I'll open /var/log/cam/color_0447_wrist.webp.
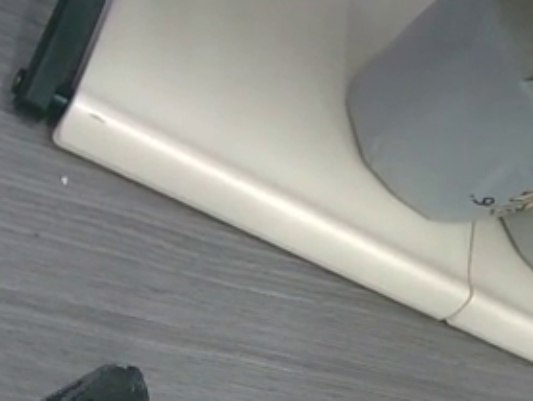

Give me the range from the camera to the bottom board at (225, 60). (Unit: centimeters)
About 38.2 centimetres.

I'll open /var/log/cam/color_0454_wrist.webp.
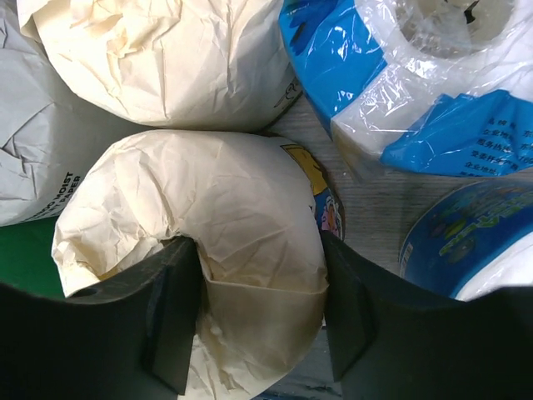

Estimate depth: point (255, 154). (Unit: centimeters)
Depth: 12.1 centimetres.

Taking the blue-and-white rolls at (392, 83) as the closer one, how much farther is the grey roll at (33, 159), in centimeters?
Something like 3.8 centimetres.

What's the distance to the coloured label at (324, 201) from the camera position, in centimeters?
Depth: 16.2 centimetres.

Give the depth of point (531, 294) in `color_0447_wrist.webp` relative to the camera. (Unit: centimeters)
It's 43.6 centimetres away.

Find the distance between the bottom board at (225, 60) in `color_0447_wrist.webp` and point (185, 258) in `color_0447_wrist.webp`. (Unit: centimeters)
The distance is about 9.8 centimetres.

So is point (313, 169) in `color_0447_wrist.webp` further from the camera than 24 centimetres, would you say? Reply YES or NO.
YES

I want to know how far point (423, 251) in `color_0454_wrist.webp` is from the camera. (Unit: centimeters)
16.2 centimetres, roughly.

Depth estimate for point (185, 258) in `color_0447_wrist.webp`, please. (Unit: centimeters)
Estimated at 36.2 centimetres.

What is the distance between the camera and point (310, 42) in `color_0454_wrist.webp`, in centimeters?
Around 10.5 centimetres.

